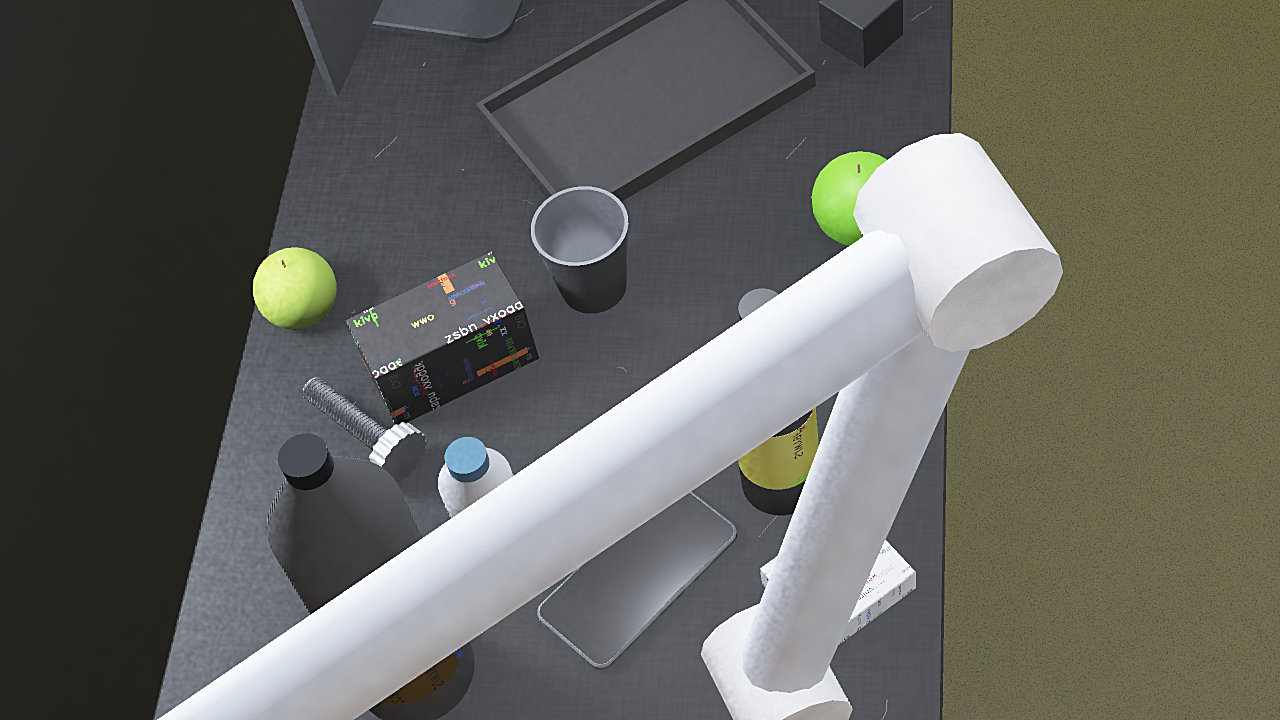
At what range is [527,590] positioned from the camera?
2.829ft

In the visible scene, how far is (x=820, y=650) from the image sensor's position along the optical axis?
1.077 metres

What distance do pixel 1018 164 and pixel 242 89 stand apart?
109.6 centimetres

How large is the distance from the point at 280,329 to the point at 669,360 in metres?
0.325

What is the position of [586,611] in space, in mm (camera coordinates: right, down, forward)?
(-39, 183, 1401)

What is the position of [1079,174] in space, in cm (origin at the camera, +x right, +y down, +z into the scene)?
(60.0, -25.3, 263.3)

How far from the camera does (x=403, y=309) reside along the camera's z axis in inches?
58.51

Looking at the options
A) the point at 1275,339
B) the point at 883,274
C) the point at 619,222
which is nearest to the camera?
the point at 883,274

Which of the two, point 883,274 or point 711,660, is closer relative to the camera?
point 883,274

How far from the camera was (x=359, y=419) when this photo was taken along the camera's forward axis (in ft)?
4.871

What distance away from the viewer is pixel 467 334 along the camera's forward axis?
1.468 meters

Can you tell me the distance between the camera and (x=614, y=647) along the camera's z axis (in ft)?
4.538

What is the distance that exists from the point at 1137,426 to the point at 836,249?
98.4 cm

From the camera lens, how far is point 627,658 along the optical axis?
1.386 m

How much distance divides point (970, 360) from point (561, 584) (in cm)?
119.1

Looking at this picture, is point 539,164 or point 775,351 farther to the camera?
point 539,164

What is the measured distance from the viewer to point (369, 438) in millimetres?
1478
